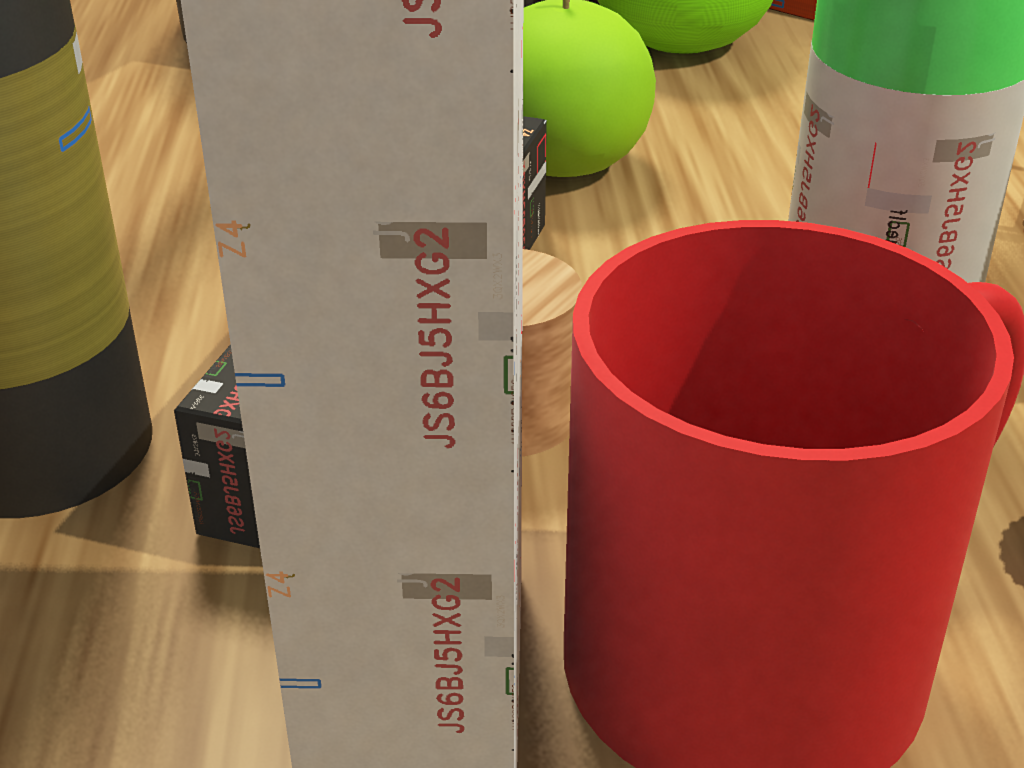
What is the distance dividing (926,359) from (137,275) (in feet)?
0.866

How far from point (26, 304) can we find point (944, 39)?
0.717ft

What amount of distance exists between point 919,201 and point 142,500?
209mm

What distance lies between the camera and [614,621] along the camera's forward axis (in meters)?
0.271

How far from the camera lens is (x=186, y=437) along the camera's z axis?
1.070 feet

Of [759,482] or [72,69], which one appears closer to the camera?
[759,482]

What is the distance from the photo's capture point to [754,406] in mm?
317

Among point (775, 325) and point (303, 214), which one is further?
point (775, 325)

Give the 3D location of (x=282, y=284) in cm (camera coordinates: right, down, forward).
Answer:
(-3.1, -1.3, 18.5)

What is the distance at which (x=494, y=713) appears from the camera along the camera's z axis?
0.233m

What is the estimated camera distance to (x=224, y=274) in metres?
0.184

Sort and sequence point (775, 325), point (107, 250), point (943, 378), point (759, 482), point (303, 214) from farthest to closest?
point (107, 250) > point (775, 325) > point (943, 378) > point (759, 482) > point (303, 214)

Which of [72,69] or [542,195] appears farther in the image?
[542,195]

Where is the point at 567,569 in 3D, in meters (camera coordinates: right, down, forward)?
(0.012, 0.039, 0.291)

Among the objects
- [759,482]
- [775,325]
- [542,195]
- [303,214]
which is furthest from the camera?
[542,195]

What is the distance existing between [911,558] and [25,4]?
20.9cm

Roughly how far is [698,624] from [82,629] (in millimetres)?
149

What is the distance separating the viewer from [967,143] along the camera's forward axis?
1.084 feet

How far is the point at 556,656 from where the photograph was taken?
1.026ft

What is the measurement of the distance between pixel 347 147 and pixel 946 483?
0.411 feet

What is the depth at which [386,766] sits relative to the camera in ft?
0.794

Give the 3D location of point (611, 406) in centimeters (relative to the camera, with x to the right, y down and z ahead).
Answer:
(1.8, 0.4, 24.4)

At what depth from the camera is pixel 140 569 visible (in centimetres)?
33.6
